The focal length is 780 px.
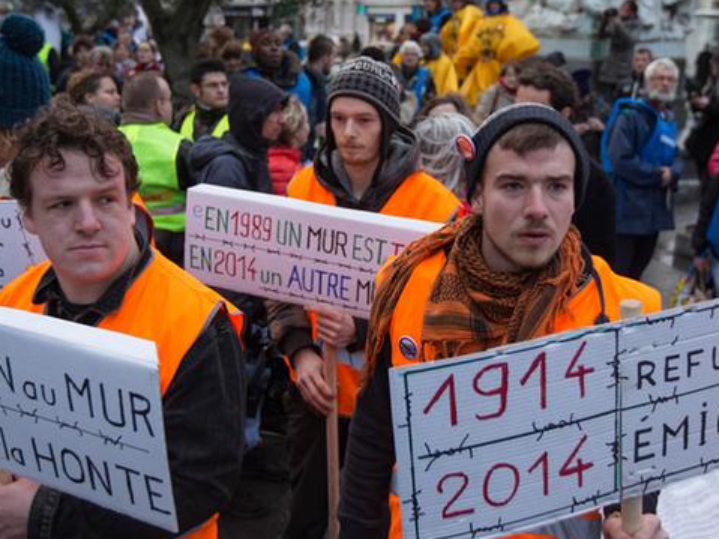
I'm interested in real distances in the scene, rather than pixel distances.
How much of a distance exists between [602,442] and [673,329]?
0.86ft

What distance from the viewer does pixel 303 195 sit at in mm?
3176

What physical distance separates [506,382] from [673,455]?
1.36ft

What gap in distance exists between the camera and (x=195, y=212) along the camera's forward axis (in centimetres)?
278

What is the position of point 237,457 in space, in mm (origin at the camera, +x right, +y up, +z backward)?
(-289, -445, -1846)

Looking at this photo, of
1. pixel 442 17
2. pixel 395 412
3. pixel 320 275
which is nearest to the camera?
pixel 395 412

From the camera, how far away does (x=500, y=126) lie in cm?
187

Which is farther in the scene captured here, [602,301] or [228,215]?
[228,215]

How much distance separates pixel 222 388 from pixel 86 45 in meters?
10.9

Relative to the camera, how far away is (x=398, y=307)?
200 cm

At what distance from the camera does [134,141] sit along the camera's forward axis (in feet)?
14.3

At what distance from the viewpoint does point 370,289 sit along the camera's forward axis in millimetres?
2556

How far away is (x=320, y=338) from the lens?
2.84m

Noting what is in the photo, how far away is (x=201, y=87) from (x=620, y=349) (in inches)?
186

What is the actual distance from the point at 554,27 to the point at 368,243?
35.7ft

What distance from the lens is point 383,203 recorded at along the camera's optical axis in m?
3.00

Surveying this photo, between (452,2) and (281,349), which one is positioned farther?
(452,2)

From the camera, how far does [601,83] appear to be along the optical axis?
429 inches

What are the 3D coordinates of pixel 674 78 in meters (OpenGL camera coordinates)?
(2.44, 1.48, -6.16)

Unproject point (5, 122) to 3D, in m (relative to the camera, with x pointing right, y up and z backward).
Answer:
(-1.46, 0.61, -3.15)

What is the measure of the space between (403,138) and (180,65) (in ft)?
42.6

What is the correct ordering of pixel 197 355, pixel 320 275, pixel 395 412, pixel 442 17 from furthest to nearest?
1. pixel 442 17
2. pixel 320 275
3. pixel 197 355
4. pixel 395 412

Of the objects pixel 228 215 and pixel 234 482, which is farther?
pixel 228 215
